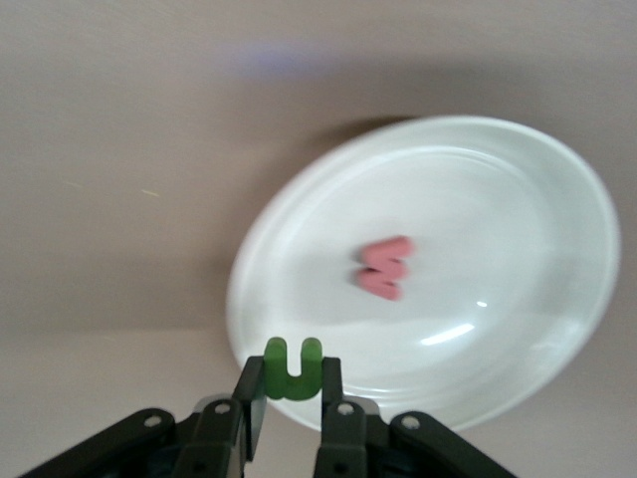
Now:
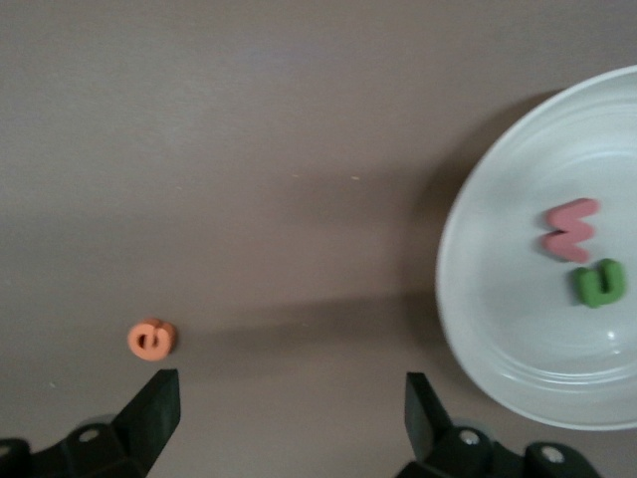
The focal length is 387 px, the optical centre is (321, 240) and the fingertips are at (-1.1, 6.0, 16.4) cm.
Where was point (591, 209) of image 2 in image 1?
[406, 250]
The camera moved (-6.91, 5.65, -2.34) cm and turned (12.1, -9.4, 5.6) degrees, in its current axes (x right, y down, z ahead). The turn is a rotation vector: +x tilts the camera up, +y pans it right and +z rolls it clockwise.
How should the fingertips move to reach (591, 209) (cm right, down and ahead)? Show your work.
Match in image 1: (406, 250)
Lens distortion: small
With the camera's turn undone = (406, 250) rotated by (-12.1, 9.4, -5.6) degrees = (484, 324)
Disparity in y = 324 - 209 = 115 px
Pixels from centre = 324 - 240 = 84 px
Depth = (focal length * move down - pixels from centre * move ahead) / disparity = (387 * 5.65 - 84 * (-2.34)) / 115 = (2186.55 - (-196.56)) / 115 = 2383.11 / 115 = 20.7 cm
Right of the camera ~ 14.7 cm
Down from the camera ~ -1.7 cm
From the fingertips = (right, down, depth) - fingertips = (14.7, -1.7, 20.7) - (-1.1, 6.0, 16.4) = (15.8, -7.7, 4.3) cm
If I closed now, would that point be between the fingertips? no
